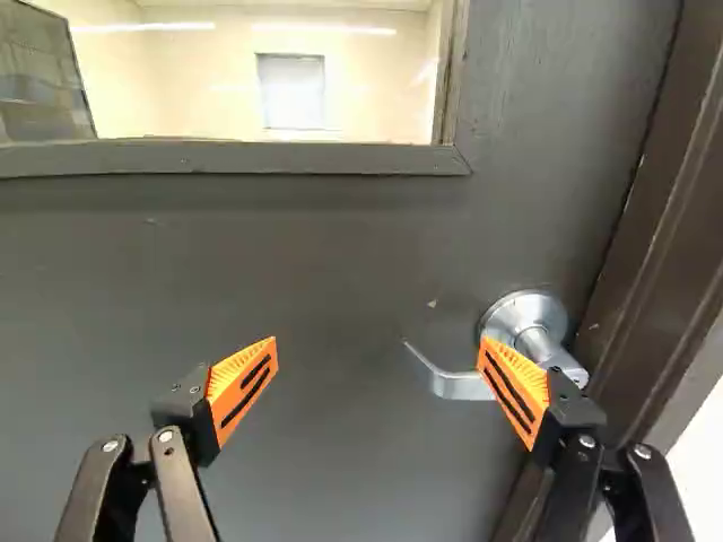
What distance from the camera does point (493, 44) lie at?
0.566 ft

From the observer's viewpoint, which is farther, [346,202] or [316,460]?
[316,460]

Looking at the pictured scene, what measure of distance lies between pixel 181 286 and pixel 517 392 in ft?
0.836

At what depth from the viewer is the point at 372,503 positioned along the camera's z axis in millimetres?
371

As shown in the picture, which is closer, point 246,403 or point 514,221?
point 246,403

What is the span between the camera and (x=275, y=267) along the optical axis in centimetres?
22.4

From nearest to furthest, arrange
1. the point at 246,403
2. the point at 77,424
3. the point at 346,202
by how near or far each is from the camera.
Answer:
1. the point at 246,403
2. the point at 346,202
3. the point at 77,424

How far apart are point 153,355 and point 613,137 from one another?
43.1 cm

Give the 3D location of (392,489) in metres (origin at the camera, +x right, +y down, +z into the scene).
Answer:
(0.029, 0.280, 0.362)

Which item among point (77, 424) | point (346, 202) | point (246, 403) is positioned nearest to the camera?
point (246, 403)

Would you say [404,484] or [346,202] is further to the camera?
[404,484]

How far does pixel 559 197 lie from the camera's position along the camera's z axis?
217mm

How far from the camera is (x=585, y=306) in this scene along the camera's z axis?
26.2cm

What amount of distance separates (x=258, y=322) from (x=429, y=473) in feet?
0.992

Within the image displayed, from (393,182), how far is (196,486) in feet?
0.652

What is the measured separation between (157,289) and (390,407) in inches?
9.90

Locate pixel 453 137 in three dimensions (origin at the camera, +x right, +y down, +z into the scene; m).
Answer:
(0.058, -0.103, 0.190)

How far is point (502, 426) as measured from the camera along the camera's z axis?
0.328 meters

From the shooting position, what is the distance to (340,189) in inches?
7.99

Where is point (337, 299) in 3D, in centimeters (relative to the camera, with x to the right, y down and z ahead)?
(-3.0, 1.6, 24.1)

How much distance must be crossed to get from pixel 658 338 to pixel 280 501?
1.479 ft

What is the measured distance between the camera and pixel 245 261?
220 mm

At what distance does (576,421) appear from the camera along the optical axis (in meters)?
0.107
